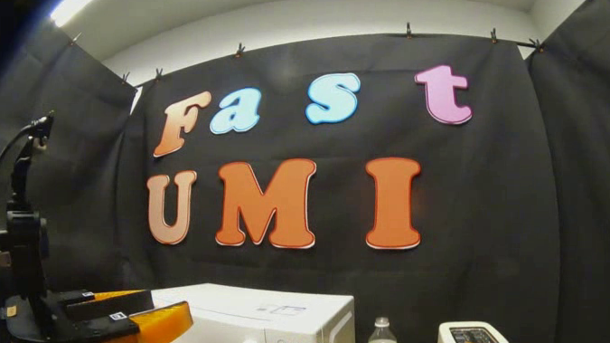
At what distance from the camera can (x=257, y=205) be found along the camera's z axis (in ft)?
3.015

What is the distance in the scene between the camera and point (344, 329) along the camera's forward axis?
0.450m

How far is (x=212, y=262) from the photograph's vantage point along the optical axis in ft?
3.000

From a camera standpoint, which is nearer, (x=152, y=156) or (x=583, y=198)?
(x=583, y=198)

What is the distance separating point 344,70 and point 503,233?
0.833 meters

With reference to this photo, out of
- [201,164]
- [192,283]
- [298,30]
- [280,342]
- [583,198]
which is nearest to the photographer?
[280,342]

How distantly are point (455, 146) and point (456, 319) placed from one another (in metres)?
0.596

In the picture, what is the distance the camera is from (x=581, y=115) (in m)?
0.581

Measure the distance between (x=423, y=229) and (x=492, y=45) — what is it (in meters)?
0.906

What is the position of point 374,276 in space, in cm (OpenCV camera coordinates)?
(18.8, 33.5, 74.7)

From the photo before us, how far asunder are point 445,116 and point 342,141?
340 millimetres

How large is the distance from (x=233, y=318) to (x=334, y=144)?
2.154 ft

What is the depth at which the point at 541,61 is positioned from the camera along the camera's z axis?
0.791 meters

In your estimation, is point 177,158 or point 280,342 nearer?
point 280,342

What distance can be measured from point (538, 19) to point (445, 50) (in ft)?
4.353

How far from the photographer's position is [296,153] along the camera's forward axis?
0.935 m

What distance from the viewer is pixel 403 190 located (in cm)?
79.5

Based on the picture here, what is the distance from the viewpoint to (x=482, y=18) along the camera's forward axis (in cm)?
127.6

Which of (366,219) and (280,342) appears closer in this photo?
(280,342)

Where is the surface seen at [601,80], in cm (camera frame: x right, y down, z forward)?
(85.0, -40.0, 49.2)

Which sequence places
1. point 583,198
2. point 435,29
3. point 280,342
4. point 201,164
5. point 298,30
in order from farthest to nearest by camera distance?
point 298,30 > point 435,29 > point 201,164 > point 583,198 > point 280,342

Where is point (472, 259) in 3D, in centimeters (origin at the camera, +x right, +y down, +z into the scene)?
(46.1, 27.3, 67.0)

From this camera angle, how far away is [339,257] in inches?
31.25
